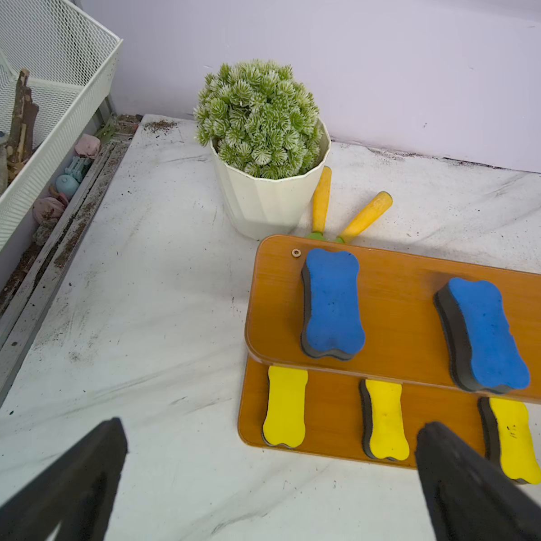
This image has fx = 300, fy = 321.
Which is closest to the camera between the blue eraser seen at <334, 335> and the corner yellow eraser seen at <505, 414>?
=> The blue eraser
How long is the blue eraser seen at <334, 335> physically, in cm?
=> 6.8 centimeters
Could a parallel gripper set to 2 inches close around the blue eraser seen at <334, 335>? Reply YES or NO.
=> YES
